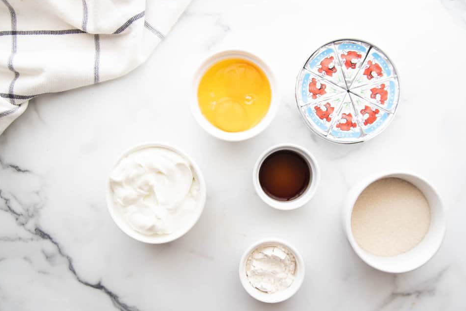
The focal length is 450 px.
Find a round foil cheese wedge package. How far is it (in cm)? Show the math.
Position in the image: (347, 91)
Opposite edges: (323, 137), (372, 45)
Apparent size = sqrt((372 - 323)**2 + (137 - 45)**2) = 104 px
Actual size ~ 10.8 cm
Distance = focal length * actual size / apparent size = 450 * 10.8 / 104 = 46.7 cm
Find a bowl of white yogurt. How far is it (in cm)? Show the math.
Position in the image: (156, 193)
Opposite edges: (150, 142), (161, 243)
Apparent size = sqrt((161 - 150)**2 + (243 - 142)**2) = 102 px
Actual size ~ 10.0 cm
Distance = focal length * actual size / apparent size = 450 * 10.0 / 102 = 44.1 cm
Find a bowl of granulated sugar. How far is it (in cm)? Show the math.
Position in the image: (394, 221)
Opposite edges: (348, 195), (439, 247)
Apparent size = sqrt((439 - 348)**2 + (247 - 195)**2) = 105 px
Actual size ~ 10.9 cm
Distance = focal length * actual size / apparent size = 450 * 10.9 / 105 = 46.7 cm
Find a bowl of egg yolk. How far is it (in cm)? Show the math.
Position in the image: (233, 95)
Opposite edges: (231, 50), (236, 139)
Apparent size = sqrt((236 - 231)**2 + (139 - 50)**2) = 89 px
Actual size ~ 9.2 cm
Distance = focal length * actual size / apparent size = 450 * 9.2 / 89 = 46.5 cm
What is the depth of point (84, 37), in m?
0.476
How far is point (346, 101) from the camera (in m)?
0.465
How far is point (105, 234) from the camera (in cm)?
49.2
